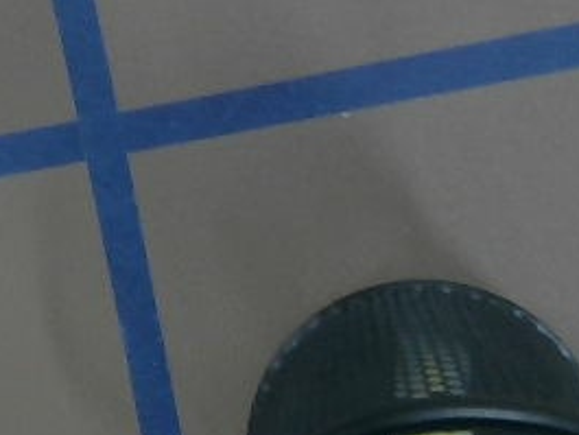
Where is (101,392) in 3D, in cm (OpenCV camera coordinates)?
(-4.5, 4.2, 24.4)

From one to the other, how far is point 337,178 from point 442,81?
3.2 centimetres

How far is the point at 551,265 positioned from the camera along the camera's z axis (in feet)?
0.784

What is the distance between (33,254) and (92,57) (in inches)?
1.92

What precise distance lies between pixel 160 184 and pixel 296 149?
0.107ft

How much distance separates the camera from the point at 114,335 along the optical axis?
24.2cm

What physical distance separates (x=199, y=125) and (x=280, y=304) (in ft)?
0.152

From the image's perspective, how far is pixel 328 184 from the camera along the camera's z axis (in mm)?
236

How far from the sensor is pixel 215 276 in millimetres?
240

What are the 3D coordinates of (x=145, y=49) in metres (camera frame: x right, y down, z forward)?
(-0.034, -0.039, 0.233)

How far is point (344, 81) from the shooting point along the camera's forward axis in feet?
0.761

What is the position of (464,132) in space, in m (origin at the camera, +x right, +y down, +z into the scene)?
(0.040, -0.020, 0.233)

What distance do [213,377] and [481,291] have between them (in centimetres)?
6.6

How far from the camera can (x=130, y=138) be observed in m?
0.235

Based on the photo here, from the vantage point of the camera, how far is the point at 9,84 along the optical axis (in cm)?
23.3

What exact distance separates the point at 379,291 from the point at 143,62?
0.076m

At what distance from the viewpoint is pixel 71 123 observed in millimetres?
234

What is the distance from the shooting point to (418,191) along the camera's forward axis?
0.773ft
